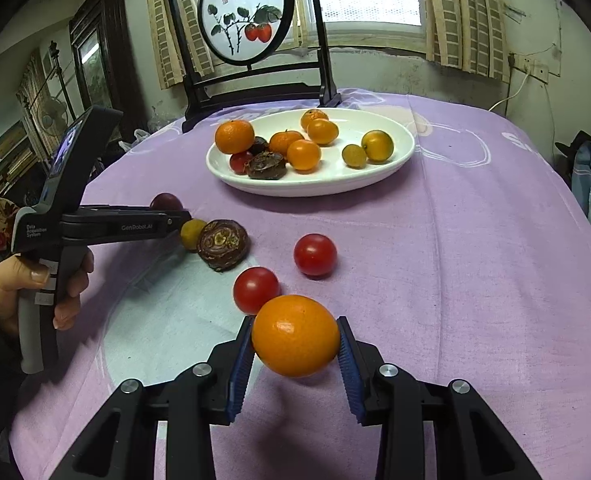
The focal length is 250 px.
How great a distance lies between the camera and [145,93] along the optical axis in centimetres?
124.2

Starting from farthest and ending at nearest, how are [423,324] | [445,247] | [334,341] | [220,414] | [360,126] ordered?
[360,126]
[445,247]
[423,324]
[334,341]
[220,414]

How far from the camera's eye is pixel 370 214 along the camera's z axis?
0.706ft

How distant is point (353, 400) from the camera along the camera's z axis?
0.070 meters

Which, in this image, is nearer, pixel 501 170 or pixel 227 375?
pixel 227 375

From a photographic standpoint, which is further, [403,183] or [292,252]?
[403,183]

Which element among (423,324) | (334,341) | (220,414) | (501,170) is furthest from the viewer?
(501,170)

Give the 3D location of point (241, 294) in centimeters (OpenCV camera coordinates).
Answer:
(-3.4, 3.3, 14.8)

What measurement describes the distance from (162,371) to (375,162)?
28.6 centimetres

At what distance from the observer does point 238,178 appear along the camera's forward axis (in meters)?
0.218

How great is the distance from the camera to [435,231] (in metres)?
0.187

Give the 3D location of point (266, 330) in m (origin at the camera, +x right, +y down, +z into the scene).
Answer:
(-0.012, 0.037, 0.097)

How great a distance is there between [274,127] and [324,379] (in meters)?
0.363

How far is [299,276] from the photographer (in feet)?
0.580

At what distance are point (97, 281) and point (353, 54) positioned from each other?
113.2 centimetres

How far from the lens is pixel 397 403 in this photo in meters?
0.056

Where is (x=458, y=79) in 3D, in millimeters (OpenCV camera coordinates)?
(658, -682, 702)

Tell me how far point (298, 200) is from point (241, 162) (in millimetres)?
87

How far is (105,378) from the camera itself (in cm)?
12.6

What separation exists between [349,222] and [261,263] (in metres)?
0.082

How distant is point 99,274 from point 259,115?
0.417 m

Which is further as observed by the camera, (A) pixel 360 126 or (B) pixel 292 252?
(A) pixel 360 126

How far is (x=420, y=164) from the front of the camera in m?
0.259
